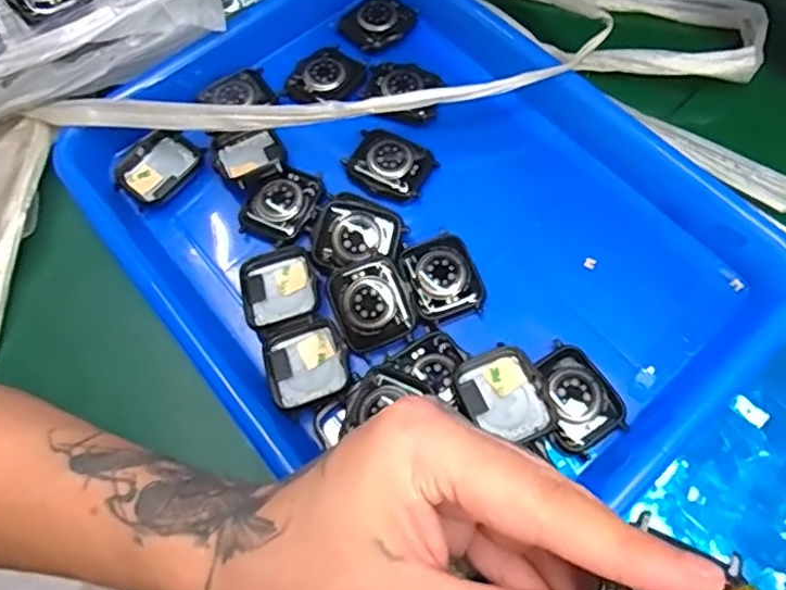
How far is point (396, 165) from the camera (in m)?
0.35
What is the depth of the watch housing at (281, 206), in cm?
34.8
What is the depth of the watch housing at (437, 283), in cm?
32.6
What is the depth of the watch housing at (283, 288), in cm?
32.6
